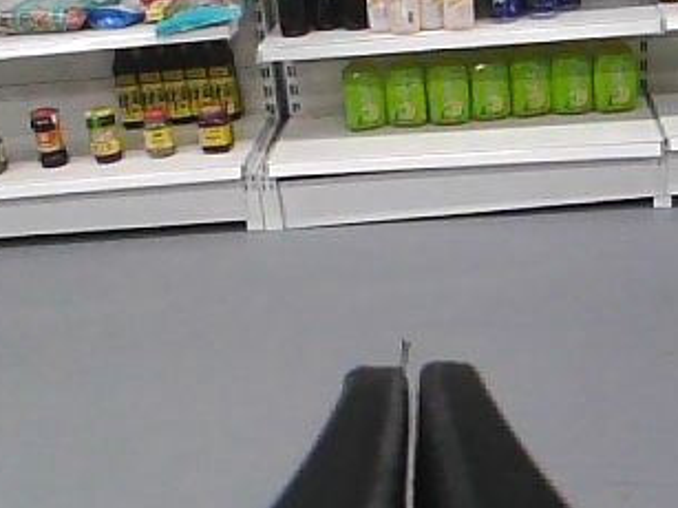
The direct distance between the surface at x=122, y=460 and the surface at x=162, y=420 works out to 0.11 m.
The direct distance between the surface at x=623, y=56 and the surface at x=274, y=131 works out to 0.87 m.
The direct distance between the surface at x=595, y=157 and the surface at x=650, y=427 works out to 0.82 m.
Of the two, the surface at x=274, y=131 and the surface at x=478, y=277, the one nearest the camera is the surface at x=478, y=277.
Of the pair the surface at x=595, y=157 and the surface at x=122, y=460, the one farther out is the surface at x=595, y=157.
